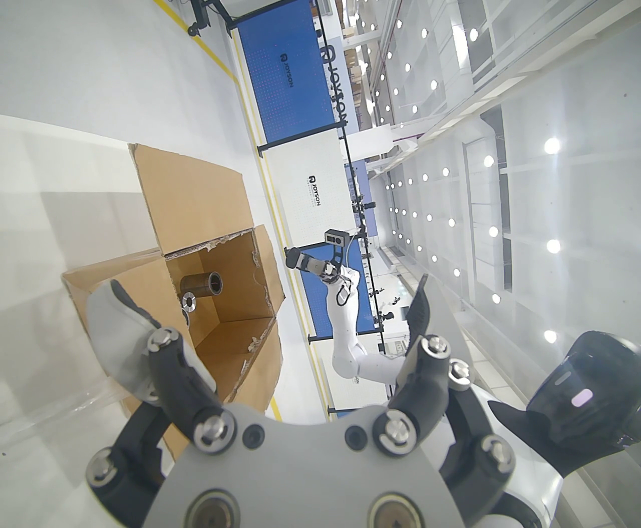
From where this photo was taken, how far away is pixel x=420, y=155 (meters)? Reply in plain English.
Pixel x=420, y=155 sits about 6.62m away.
For my depth test, please say which of pixel x=307, y=182 and pixel x=110, y=220 is the farther object. Reply in plain English.
Pixel x=307, y=182 lies farther out.
Which is farther out, pixel x=542, y=301 or pixel x=285, y=508? Reply in plain English.
Pixel x=542, y=301 lies farther out.
please estimate depth for pixel x=513, y=218
Measure in meters. Reply in plain English.
4.28m, roughly.
I'd like to know the distance between pixel x=420, y=155 and pixel x=285, y=508. Measure in meters. Reply in plain English.
About 8.00m, straight-line.
In three-dimensional space, how far apart are pixel x=513, y=218 and pixel x=542, y=301 (meters)? Reply in plain English.
About 1.57m apart.
From the camera, how far is pixel x=523, y=176 (meters)? Reply in plain English.
Looks like 3.96m.
